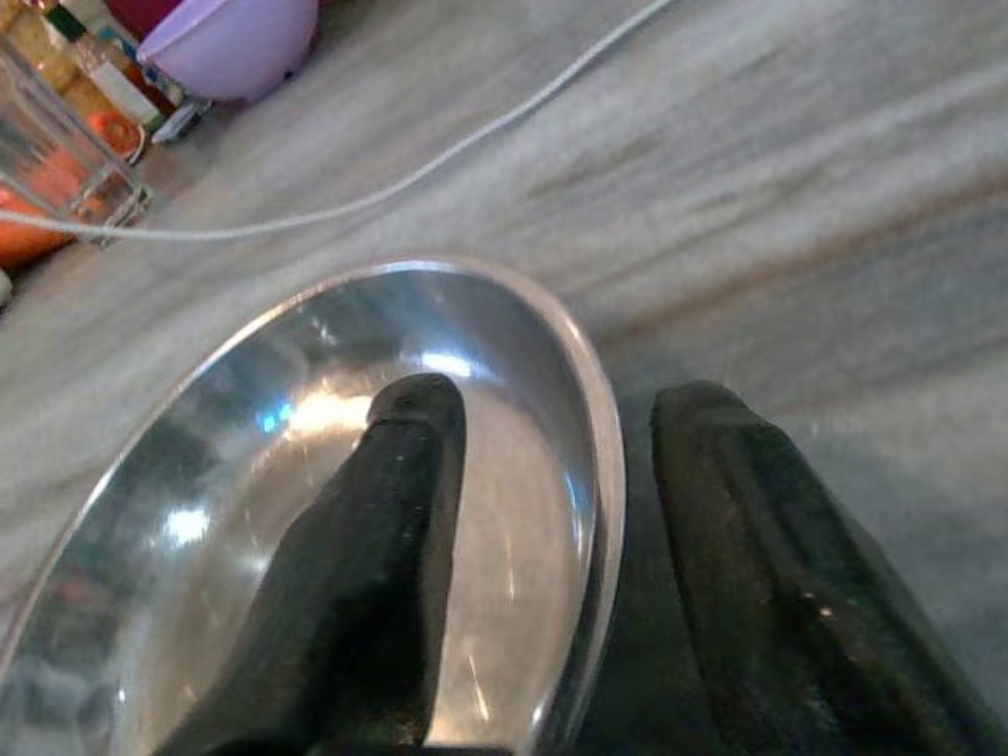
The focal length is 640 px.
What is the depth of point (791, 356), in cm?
11.9
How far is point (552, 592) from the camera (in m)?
0.122
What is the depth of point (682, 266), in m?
0.146
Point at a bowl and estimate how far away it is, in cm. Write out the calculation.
Pixel: (226, 48)
Opposite edges: (139, 50), (307, 50)
Apparent span = 307 - 139 = 168 px
Physical span ~ 10.4 cm
Depth = focal length * physical span / apparent span = 640 * 10.4 / 168 = 39.6 cm
